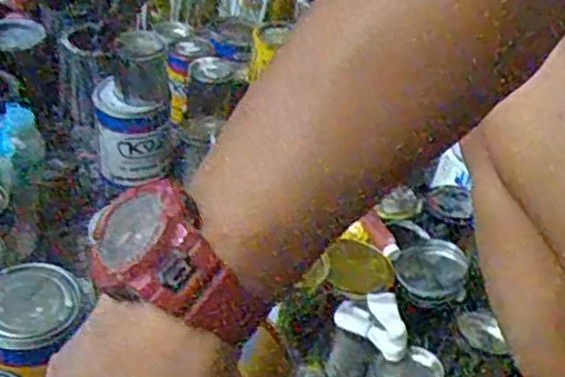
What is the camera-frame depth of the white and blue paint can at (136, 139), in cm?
96.8
